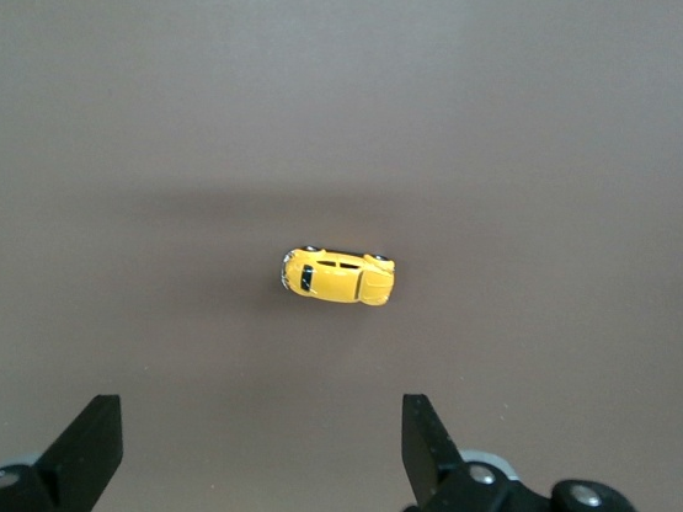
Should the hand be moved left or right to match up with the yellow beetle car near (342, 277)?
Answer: right
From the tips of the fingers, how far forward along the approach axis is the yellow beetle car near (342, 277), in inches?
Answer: around 11.2 in
